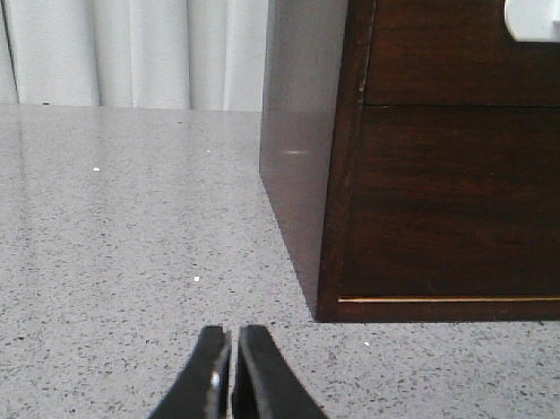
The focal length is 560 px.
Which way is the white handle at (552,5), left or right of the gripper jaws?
Right

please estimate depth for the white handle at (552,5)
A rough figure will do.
233 mm

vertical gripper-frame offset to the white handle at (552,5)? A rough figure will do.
69 mm up

